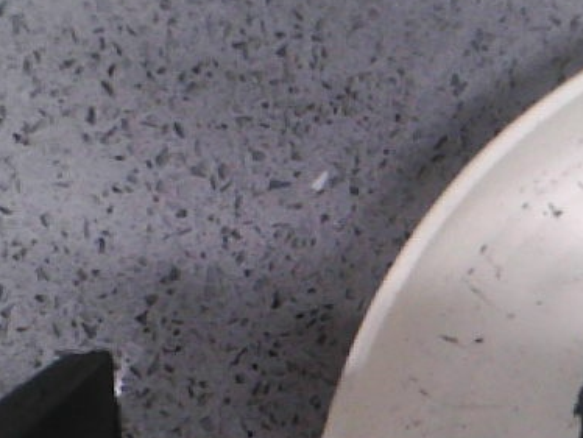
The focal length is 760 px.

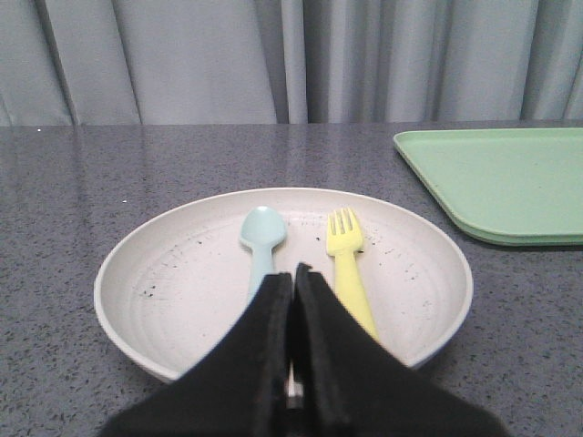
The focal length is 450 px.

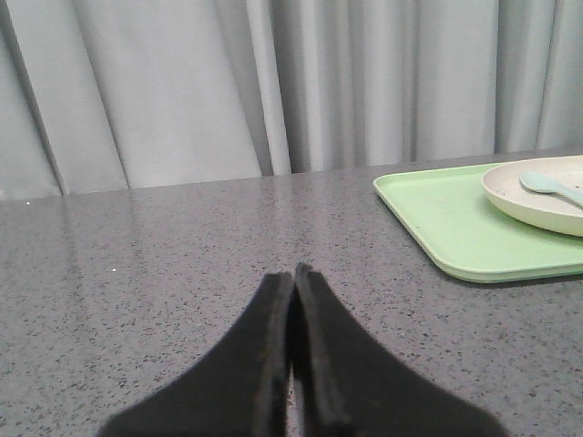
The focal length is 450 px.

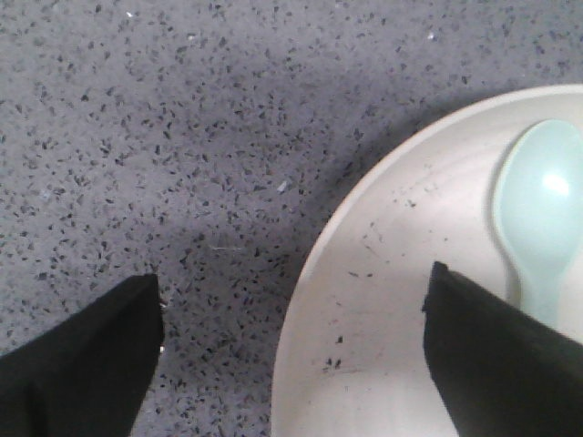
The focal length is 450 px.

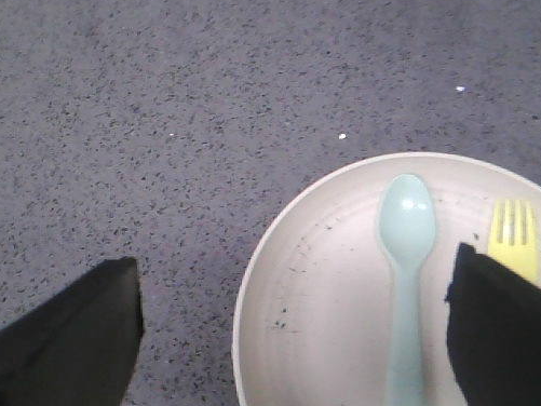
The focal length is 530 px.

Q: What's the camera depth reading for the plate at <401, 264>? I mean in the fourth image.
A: 15.9cm
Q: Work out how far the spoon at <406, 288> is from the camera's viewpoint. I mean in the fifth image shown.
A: 28.8cm
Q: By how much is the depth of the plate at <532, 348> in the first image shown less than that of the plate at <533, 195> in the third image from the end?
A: 32.9cm
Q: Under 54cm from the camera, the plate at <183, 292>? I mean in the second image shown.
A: yes
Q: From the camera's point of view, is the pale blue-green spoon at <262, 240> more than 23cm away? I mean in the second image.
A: yes
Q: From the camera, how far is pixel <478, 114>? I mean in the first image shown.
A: 15.3cm
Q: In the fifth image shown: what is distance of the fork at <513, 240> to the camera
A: 28.6cm
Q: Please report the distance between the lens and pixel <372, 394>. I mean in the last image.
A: 27.4cm
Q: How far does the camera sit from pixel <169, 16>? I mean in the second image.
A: 57.5cm
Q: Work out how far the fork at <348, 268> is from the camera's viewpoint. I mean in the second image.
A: 26.4cm
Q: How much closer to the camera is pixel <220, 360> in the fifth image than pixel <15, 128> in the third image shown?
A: 31.4cm
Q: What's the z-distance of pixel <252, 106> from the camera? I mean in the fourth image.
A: 16.4cm
